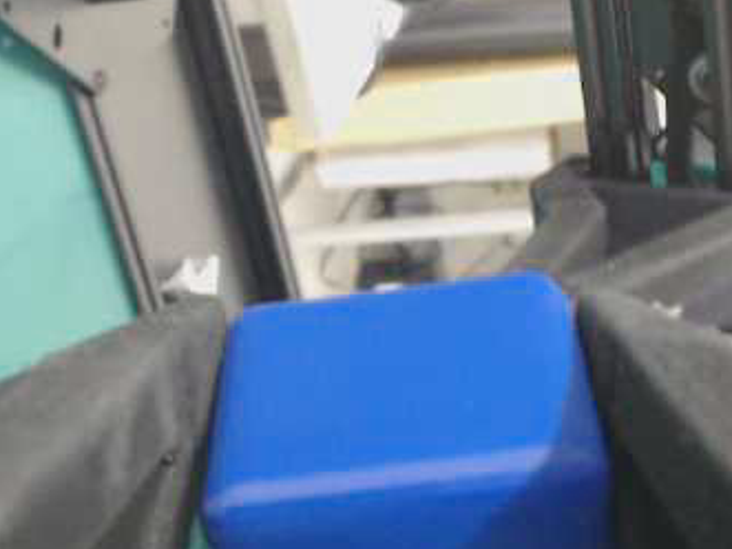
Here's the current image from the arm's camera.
Q: What's the additional depth of the spot at pixel 330,160 compared with the spot at pixel 138,293?
A: 53.9 in.
Q: Identify the one closer to the camera: the block at 410,516 or the spot at pixel 89,262.
A: The block at 410,516.
Q: Estimate depth: the spot at pixel 257,27.
A: 36.8 in.
Q: The spot at pixel 474,262 and the spot at pixel 350,76: which is further from the camera?
A: The spot at pixel 474,262.
Q: The spot at pixel 326,89 is how far from the camera?
A: 39.3 in.
